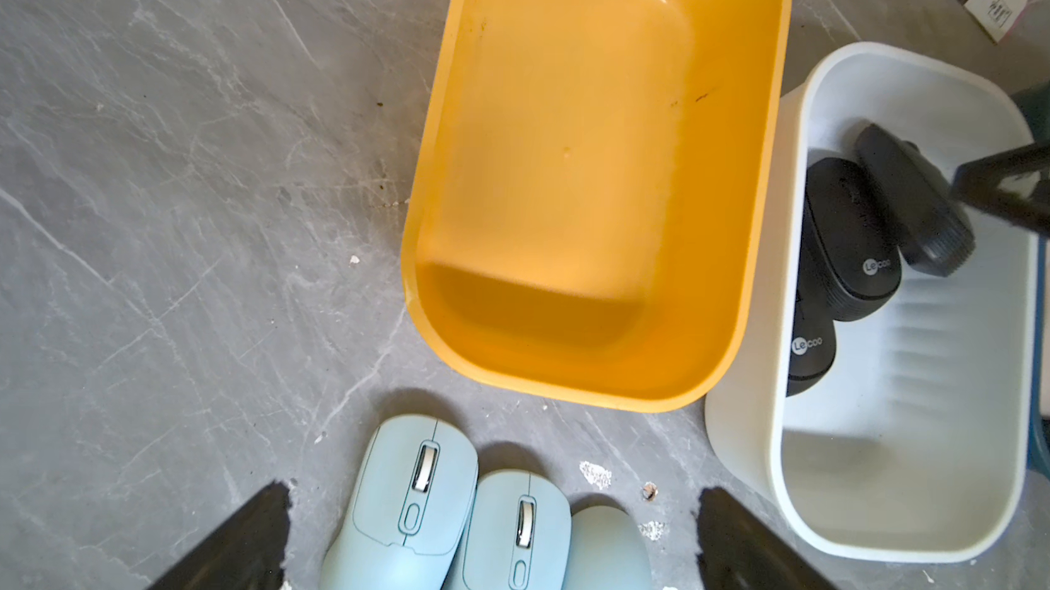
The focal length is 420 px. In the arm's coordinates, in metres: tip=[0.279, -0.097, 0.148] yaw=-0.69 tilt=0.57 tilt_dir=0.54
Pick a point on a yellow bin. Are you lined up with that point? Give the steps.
Yellow bin: at (581, 234)
Spot straight below the gripper: (433, 385)
Gap right in the image ≈ 0.087 m
Gap up in the image ≈ 0.081 m
Image right, in the arm's axes = (cos(yaw), sin(yaw)) = (cos(-0.69), sin(-0.69)) = (0.771, -0.637)
Image up, in the arm's axes = (-sin(yaw), cos(yaw)) = (0.637, 0.771)
Move = gap right × image right + gap up × image up = 0.087 × (0.771, -0.637) + 0.081 × (0.637, 0.771) = (0.119, 0.007) m
Target = tip + move = (0.279, -0.097) + (0.119, 0.007) = (0.398, -0.090) m
Length of the move = √(0.119² + 0.007²) = 0.119 m
Lined up (within 0.02 m)? 0.119 ≥ 0.02, so no
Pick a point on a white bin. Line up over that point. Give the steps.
White bin: at (884, 460)
Spot straight below the gripper: (433, 385)
Gap right in the image ≈ 0.286 m
Gap up in the image ≈ -0.053 m
Image right, in the arm's axes = (cos(yaw), sin(yaw)) = (cos(-0.69), sin(-0.69)) = (0.771, -0.637)
Image up, in the arm's axes = (-sin(yaw), cos(yaw)) = (0.637, 0.771)
Move = gap right × image right + gap up × image up = 0.286 × (0.771, -0.637) + (-0.053) × (0.637, 0.771) = (0.187, -0.223) m
Target = tip + move = (0.279, -0.097) + (0.187, -0.223) = (0.466, -0.320) m
Length of the move = √(0.187² + (-0.223)²) = 0.291 m
Lined up to begin with (within 0.02 m)? 0.291 ≥ 0.02, so no
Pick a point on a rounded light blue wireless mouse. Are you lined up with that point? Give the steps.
Rounded light blue wireless mouse: at (392, 549)
Spot straight below the gripper: (433, 385)
Gap right in the image ≈ -0.021 m
Gap up in the image ≈ -0.060 m
Image right, in the arm's axes = (cos(yaw), sin(yaw)) = (cos(-0.69), sin(-0.69)) = (0.771, -0.637)
Image up, in the arm's axes = (-sin(yaw), cos(yaw)) = (0.637, 0.771)
Move = gap right × image right + gap up × image up = -0.021 × (0.771, -0.637) + (-0.060) × (0.637, 0.771) = (-0.054, -0.033) m
Target = tip + move = (0.279, -0.097) + (-0.054, -0.033) = (0.225, -0.130) m
Length of the move = √((-0.054)² + (-0.033)²) = 0.063 m
Lined up (within 0.02 m)? 0.063 ≥ 0.02, so no
